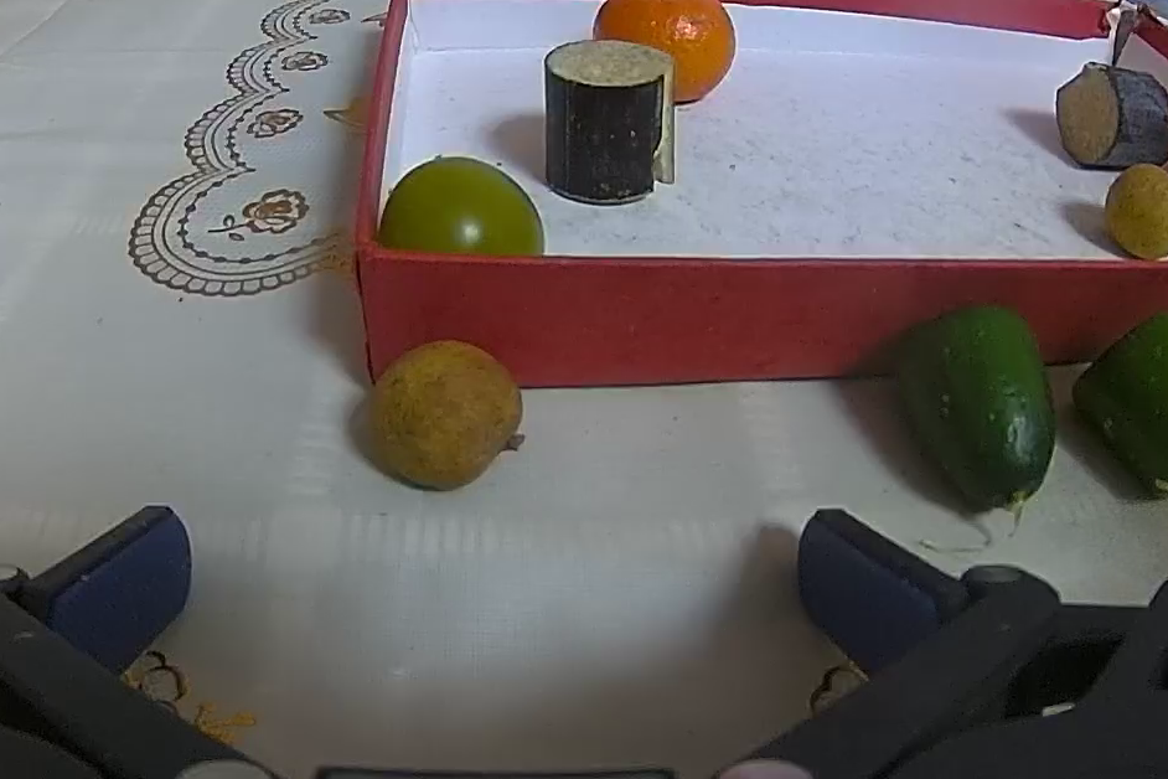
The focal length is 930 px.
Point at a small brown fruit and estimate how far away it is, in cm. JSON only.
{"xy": [443, 401], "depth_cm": 16.0}
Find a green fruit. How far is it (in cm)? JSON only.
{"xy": [972, 373], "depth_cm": 16.0}
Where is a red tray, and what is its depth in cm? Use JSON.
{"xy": [594, 318], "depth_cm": 17.6}
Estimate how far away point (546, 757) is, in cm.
12.5
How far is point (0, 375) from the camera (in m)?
0.19
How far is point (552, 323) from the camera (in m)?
0.18
